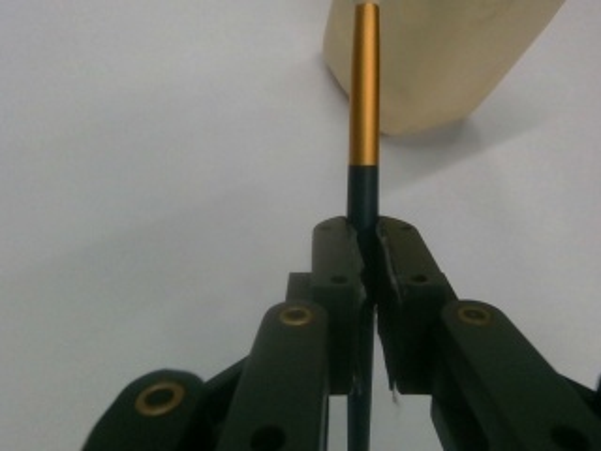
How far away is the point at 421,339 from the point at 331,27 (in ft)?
0.644

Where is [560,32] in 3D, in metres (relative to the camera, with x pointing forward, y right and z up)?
(0.313, 0.209, 0.155)

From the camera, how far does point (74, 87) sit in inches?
8.12

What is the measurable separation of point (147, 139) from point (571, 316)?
0.760 feet

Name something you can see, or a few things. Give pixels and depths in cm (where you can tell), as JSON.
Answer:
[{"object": "cup", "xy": [436, 51], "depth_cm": 16.8}, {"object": "brush", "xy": [363, 104]}]

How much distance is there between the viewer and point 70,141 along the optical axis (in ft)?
0.634

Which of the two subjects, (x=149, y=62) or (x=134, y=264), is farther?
(x=149, y=62)

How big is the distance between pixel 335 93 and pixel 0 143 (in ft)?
0.546

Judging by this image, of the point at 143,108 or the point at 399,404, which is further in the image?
the point at 143,108

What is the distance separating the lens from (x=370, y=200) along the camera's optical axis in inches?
3.56

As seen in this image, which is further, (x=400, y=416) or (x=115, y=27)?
(x=115, y=27)

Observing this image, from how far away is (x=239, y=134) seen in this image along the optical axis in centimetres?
21.2

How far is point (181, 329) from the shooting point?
16.6cm

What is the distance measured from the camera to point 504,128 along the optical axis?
9.93 inches

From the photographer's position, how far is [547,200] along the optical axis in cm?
23.3

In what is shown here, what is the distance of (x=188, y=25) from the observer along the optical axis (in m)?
0.238

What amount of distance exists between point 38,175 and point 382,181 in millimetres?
162

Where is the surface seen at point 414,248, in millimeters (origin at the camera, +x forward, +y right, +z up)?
(80, 23, -5)
